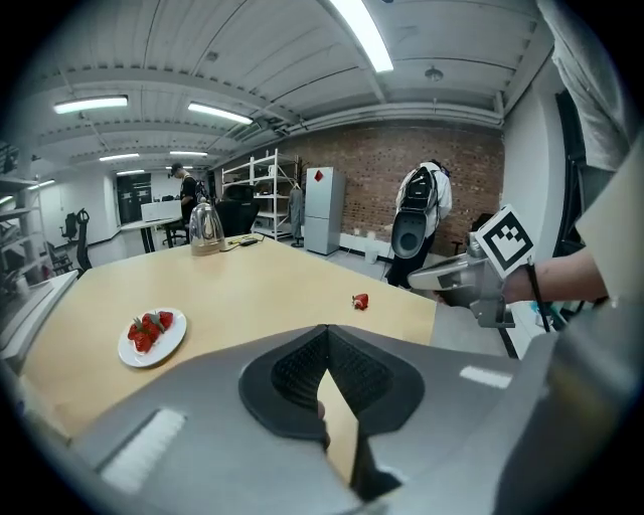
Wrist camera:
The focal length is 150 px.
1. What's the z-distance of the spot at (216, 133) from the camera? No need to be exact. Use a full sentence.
In camera coordinates, the spot at (216, 133) has a depth of 2.8 m.
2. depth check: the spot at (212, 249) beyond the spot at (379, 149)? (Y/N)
N
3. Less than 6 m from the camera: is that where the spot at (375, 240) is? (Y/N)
Y
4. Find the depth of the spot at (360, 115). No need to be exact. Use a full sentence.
The distance between the camera and the spot at (360, 115) comes out to 2.0 m.
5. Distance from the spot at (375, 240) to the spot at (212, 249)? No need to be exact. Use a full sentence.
A string stretched from the spot at (212, 249) to the spot at (375, 240) would measure 2.6 m.
